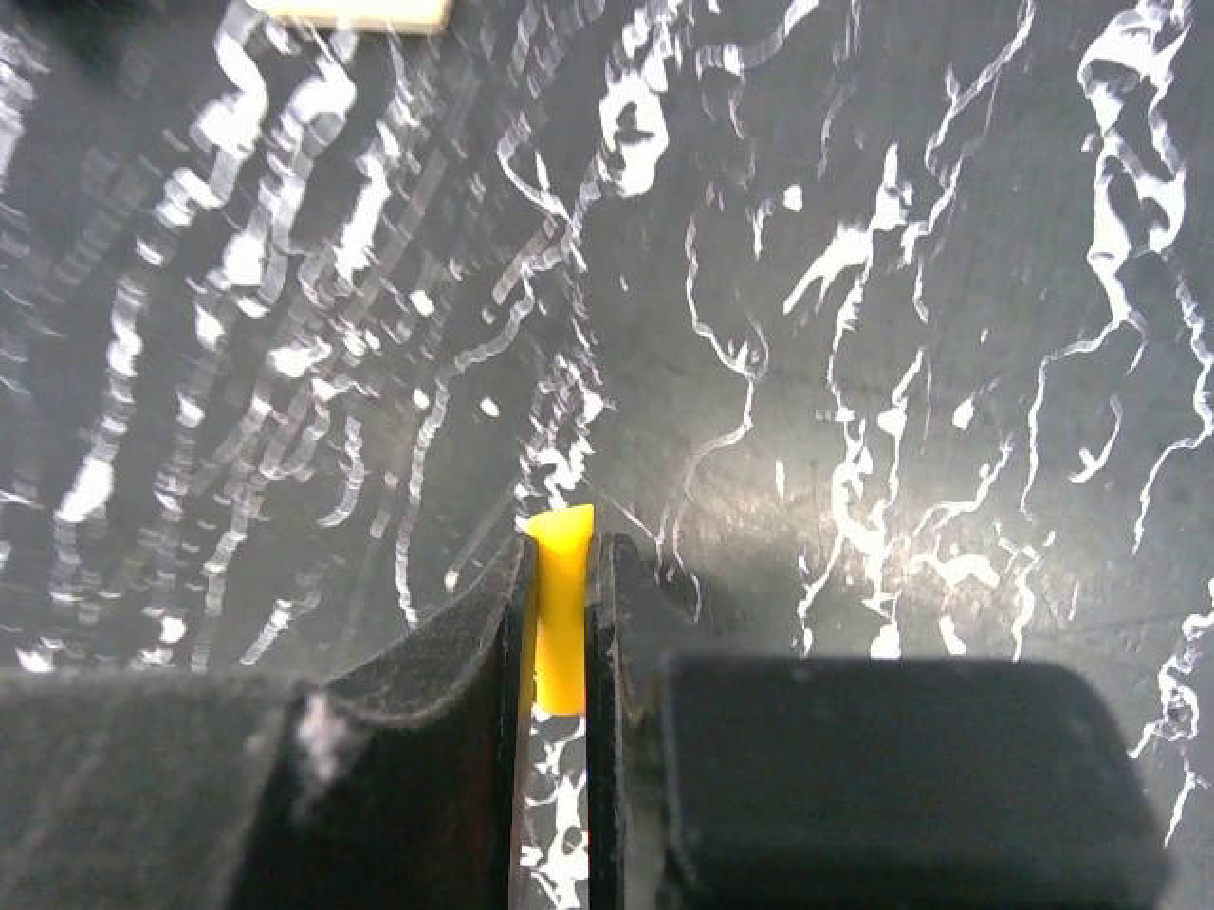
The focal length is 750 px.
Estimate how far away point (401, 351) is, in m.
0.274
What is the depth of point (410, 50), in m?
0.292
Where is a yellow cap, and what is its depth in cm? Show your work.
Pixel: (562, 531)
Opposite edges: (559, 510), (559, 713)
Span in the image = 713 − 510 = 203 px
Real span ≈ 4.2 cm
Distance = focal length × real span ÷ span in the image = 750 × 4.2 ÷ 203 = 15.5 cm
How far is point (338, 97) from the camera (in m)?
0.296
